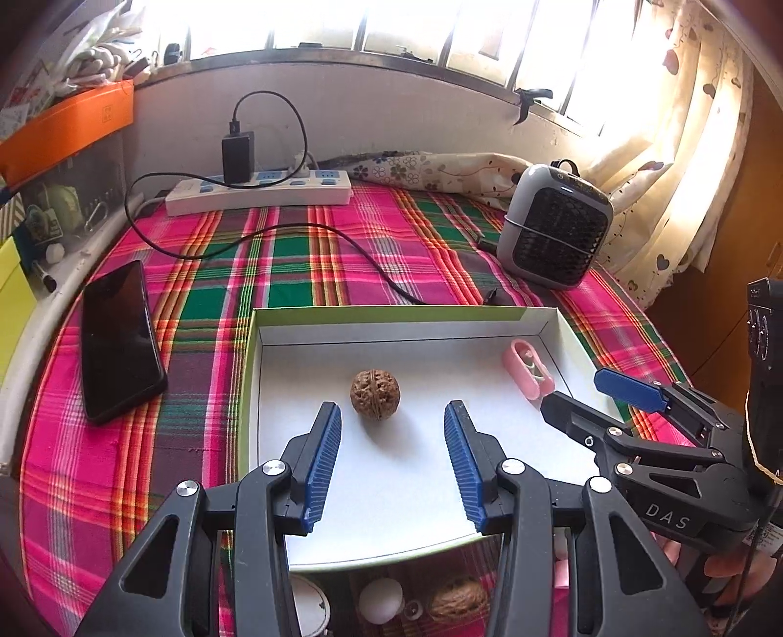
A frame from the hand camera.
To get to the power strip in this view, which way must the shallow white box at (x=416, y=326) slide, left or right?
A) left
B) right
A)

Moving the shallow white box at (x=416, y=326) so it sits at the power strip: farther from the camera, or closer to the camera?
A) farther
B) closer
A)

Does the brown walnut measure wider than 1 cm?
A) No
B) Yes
B)

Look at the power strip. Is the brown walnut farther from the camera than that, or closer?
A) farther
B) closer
B)

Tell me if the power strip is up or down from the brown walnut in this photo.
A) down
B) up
B)

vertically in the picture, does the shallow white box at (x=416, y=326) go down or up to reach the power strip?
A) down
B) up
B)

